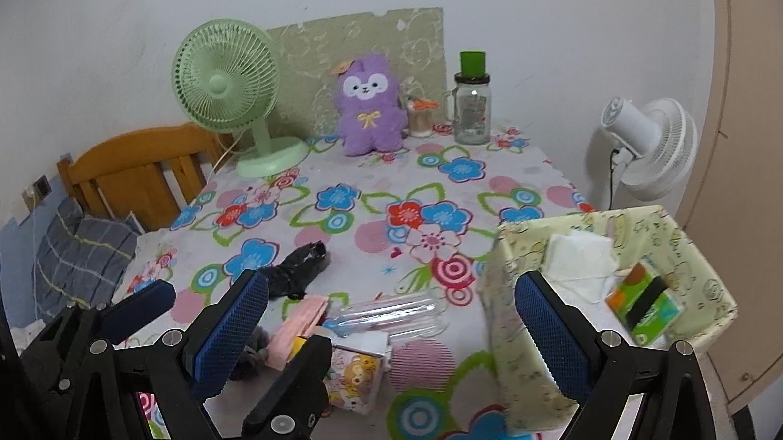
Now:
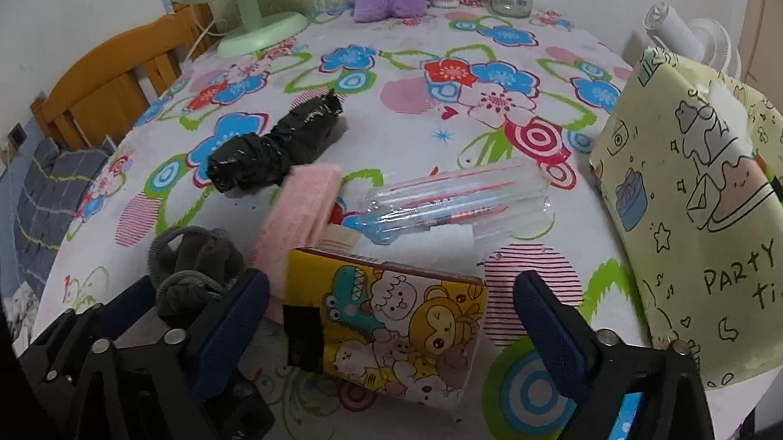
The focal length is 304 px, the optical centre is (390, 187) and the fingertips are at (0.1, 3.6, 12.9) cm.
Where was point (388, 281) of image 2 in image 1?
[337, 352]
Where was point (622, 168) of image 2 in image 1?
[489, 296]
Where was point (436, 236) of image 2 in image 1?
[367, 336]
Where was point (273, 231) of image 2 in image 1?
[285, 326]
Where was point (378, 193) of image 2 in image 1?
[344, 309]
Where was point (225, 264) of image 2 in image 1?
[257, 340]
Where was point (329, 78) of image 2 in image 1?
[321, 216]
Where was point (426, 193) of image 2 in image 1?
[369, 311]
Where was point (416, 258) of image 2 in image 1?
[355, 344]
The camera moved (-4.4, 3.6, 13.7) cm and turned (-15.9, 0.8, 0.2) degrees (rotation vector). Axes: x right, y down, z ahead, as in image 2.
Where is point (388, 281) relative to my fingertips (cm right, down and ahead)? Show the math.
In image 1: (337, 352)
Lens distortion: too large to triangulate
Estimated depth ~ 10.0 cm
Right of the camera = (x - centre x) * depth / focal length = (388 - 390) * 10.0 / 304 = -0.1 cm
Down from the camera = (y - centre y) * depth / focal length = (281 - 187) * 10.0 / 304 = 3.1 cm
From the fingertips = (right, down, depth) - fingertips = (-0.1, 3.1, 10.0) - (0.1, 3.6, 12.9) = (-0.2, -0.5, -2.9) cm
Would the fingertips close on that exact spot? maybe
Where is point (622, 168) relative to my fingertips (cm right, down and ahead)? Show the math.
In image 1: (489, 296)
Lens distortion: too large to triangulate
Estimated depth ~ 13.4 cm
Right of the camera ~ 13.1 cm
Down from the camera ~ -1.1 cm
From the fingertips = (right, down, depth) - fingertips = (13.1, -1.1, 13.4) - (0.1, 3.6, 12.9) = (13.0, -4.7, 0.5) cm
Would the fingertips close on that exact spot? no
